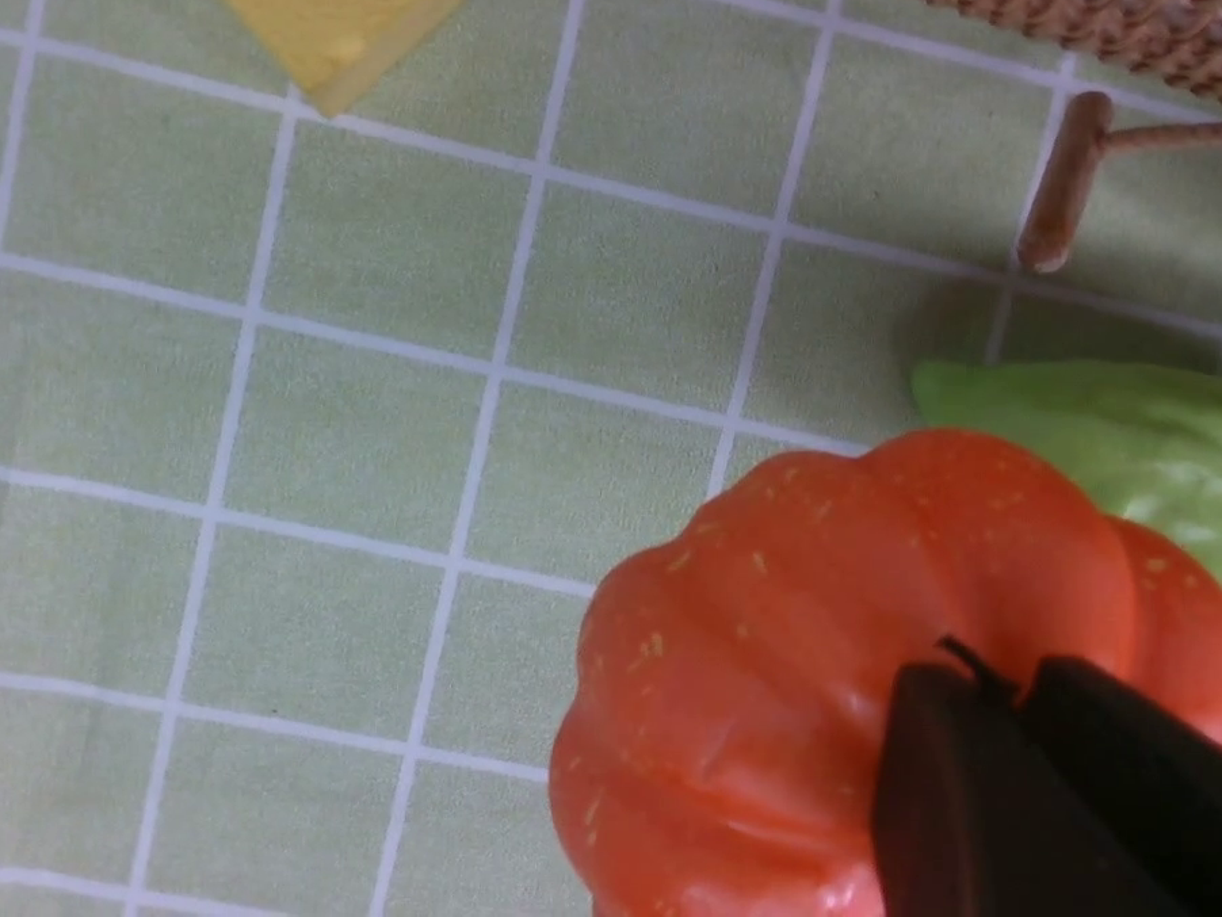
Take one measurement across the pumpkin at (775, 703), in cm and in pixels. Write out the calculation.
Actual span ~ 7.2 cm
Edges: (549, 783), (1191, 559)
Apparent span = sqrt((1191 - 549)**2 + (783 - 559)**2) = 680 px
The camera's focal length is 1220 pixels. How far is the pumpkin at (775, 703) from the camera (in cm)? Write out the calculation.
Depth = focal length * actual span / apparent span = 1220 * 7.2 / 680 = 12.9 cm
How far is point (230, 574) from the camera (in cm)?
23.8
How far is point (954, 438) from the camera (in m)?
0.132
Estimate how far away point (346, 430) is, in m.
0.236
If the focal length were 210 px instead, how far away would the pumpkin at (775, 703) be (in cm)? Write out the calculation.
Depth = focal length * actual span / apparent span = 210 * 7.2 / 680 = 2.2 cm
